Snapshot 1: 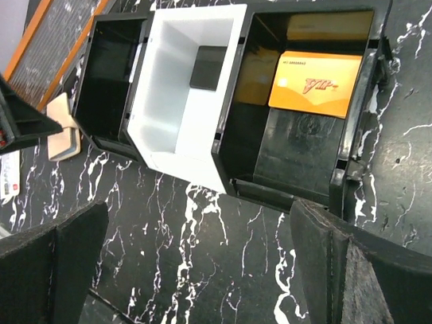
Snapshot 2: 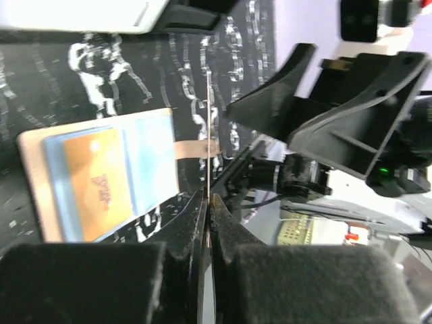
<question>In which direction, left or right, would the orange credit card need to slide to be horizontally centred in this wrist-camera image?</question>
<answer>Right.</answer>
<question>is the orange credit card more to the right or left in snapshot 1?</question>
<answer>Right.</answer>
